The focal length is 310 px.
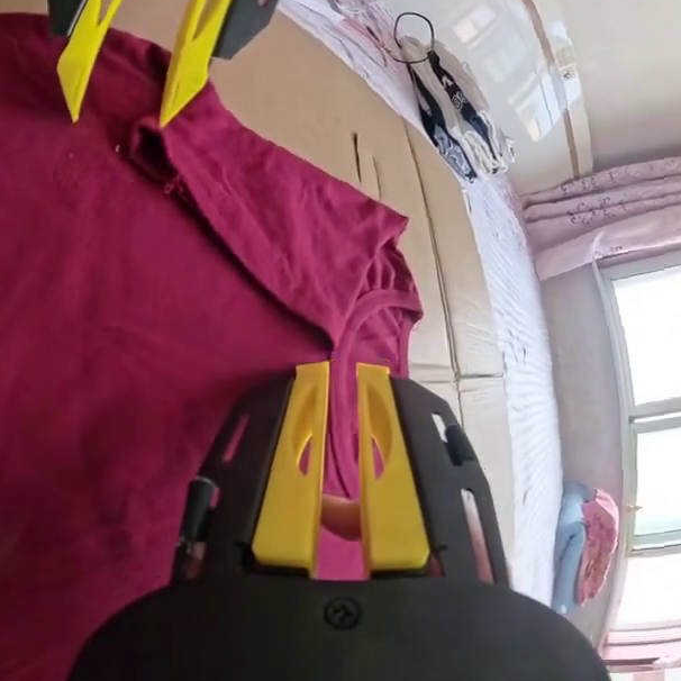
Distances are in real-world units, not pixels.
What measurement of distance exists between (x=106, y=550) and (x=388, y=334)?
303 mm

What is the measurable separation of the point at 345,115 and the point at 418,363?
36.7 centimetres

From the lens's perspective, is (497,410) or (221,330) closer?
(221,330)

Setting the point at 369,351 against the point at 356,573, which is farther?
the point at 369,351

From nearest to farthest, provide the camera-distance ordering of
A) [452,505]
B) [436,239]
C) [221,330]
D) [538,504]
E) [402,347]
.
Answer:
[452,505], [221,330], [402,347], [436,239], [538,504]

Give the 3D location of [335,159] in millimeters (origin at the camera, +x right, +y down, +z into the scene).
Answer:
(-6, -217, 348)

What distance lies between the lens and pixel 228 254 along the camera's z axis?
20.3cm

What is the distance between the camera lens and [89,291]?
0.131 m

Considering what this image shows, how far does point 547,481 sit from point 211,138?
1644 mm

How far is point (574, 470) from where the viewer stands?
1.727m

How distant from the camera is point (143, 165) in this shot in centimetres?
16.1

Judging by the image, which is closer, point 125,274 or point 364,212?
point 125,274

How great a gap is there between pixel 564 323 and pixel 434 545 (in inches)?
95.47

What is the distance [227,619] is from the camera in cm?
3.8

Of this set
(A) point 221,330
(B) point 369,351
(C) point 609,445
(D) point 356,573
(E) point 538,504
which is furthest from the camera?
(C) point 609,445

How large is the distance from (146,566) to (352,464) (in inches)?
6.61

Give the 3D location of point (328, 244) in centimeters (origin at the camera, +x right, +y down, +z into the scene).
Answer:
(-1.0, -8.7, 28.0)

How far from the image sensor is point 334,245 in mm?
287

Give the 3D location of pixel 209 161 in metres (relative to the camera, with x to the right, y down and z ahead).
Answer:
(-0.090, -0.125, 0.191)

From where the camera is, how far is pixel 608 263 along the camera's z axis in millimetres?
1849

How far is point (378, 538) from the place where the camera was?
5.9cm

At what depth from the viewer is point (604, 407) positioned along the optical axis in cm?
169.8

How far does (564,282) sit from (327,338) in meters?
2.332
